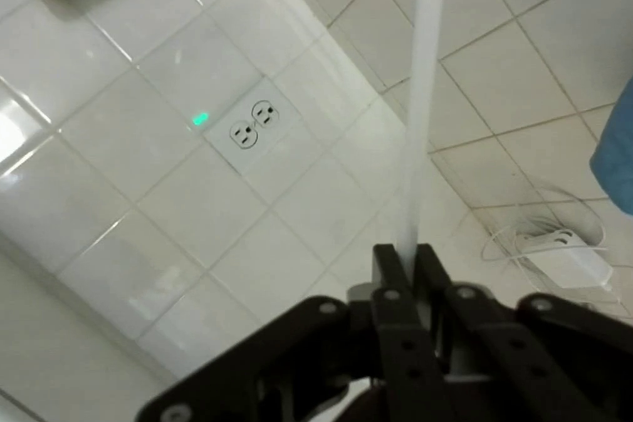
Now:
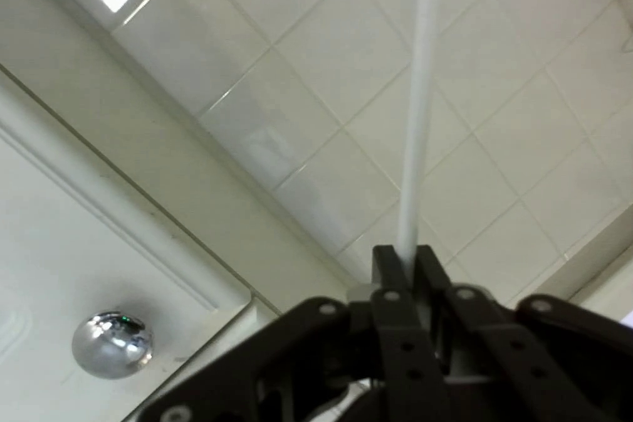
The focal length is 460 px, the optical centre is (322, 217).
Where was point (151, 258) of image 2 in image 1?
out of view
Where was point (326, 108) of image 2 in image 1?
[256, 318]
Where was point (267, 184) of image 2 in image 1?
hidden
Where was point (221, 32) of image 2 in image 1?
[160, 266]
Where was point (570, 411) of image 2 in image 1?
on the gripper
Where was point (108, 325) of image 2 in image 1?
out of view
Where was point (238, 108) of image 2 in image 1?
[175, 328]
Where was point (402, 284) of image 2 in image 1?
on the gripper
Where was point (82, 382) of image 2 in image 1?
out of view
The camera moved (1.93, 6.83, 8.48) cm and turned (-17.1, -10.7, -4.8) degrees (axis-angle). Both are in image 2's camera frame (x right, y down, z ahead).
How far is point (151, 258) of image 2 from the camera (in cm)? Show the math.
Match in image 1: out of view, so can't triangulate
Depth by eye ≈ 19.4 cm
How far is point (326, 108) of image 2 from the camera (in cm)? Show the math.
Match in image 1: (256, 318)
Lens distortion: small
Without the rotation = (256, 318) rotated by (17.1, 10.7, 4.8) degrees = (341, 176)
Shift in y = 176 − 108 = 68 px
Pixels from centre = 176 − 217 = -41 px
Depth = (focal length × move down − pixels from centre × move ahead) ÷ shift = (460 × 6.83 − (-41) × 8.48) ÷ 68 = (3141.8 − (-347.68)) ÷ 68 = 3489.48 ÷ 68 = 51.3 cm
